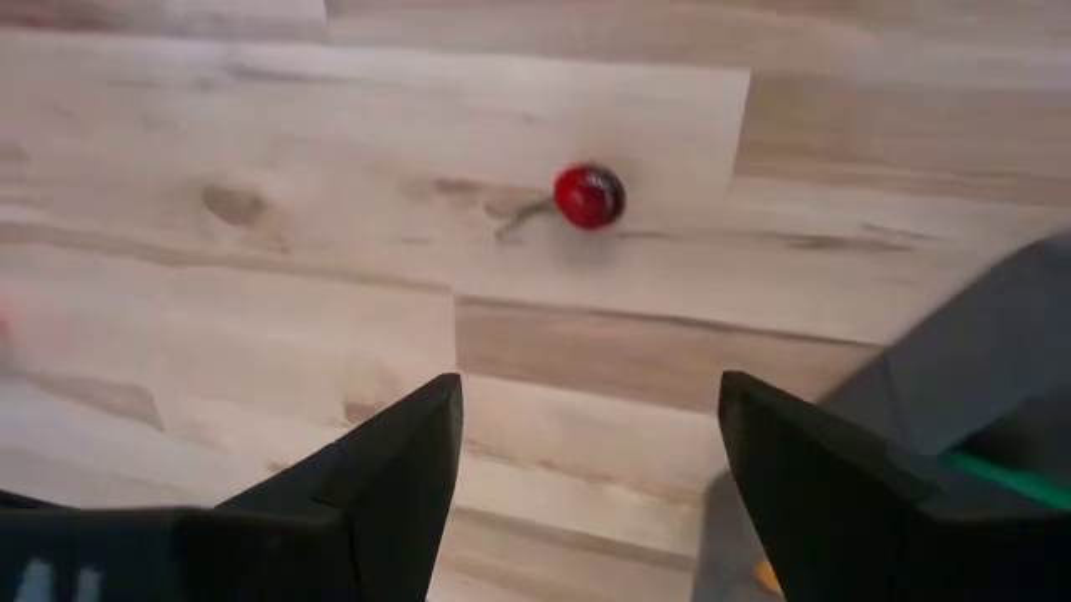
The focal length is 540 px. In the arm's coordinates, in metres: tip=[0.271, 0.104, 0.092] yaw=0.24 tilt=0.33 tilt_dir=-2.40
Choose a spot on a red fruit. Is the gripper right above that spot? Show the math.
Red fruit: pixel (589, 191)
Going straight down, the gripper lands at: (657, 220)
Gap right in the image: about -0.021 m
Gap up in the image: about 0.014 m
Image right, in the arm's axes = (cos(yaw), sin(yaw)) = (cos(0.24), sin(0.24)) = (0.971, 0.238)
Image up, in the arm's axes = (-sin(yaw), cos(yaw)) = (-0.238, 0.971)
Move = gap right * image right + gap up * image up = -0.021 * (0.971, 0.238) + 0.014 * (-0.238, 0.971) = (-0.024, 0.009) m
New position = tip + move = (0.271, 0.104) + (-0.024, 0.009) = (0.247, 0.113) m
Distance to move = sqrt((-0.024)^2 + 0.009^2) = 0.026 m
Lined up (within 0.02 m)? 0.026 >= 0.02, so no
